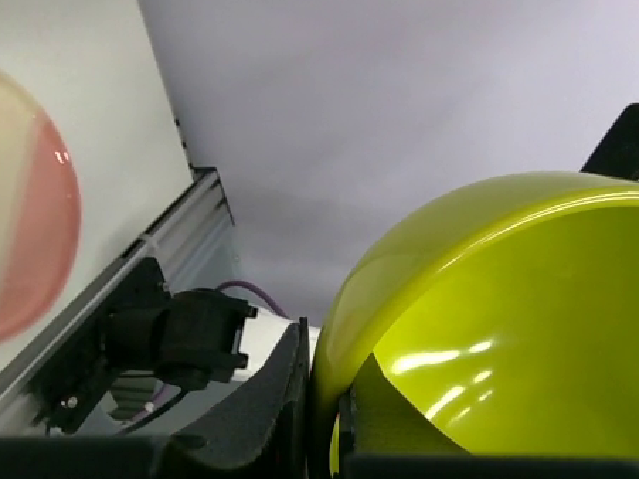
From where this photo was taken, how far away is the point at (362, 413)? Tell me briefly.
That's 8.6 cm.
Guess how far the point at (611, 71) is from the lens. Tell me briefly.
Around 56.4 cm.
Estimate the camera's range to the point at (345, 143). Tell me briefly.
69.6 cm or so.
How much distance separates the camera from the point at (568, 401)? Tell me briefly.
That's 16.6 cm.
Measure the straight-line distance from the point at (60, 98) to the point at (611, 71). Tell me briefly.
That's roughly 53.7 cm.
